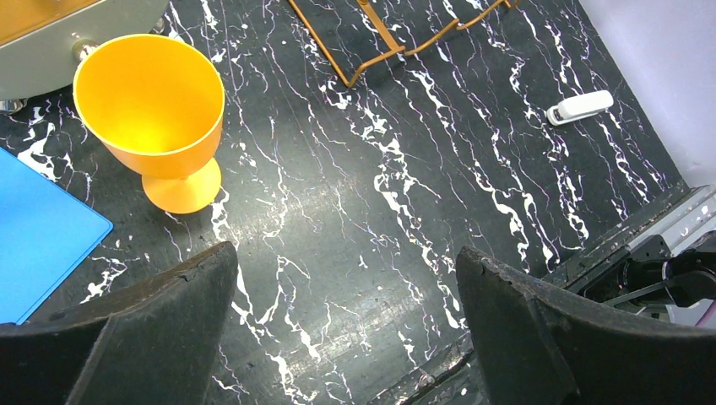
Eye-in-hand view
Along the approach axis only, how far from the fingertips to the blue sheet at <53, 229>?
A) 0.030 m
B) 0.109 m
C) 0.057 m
B
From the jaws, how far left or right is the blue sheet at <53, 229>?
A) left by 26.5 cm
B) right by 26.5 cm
A
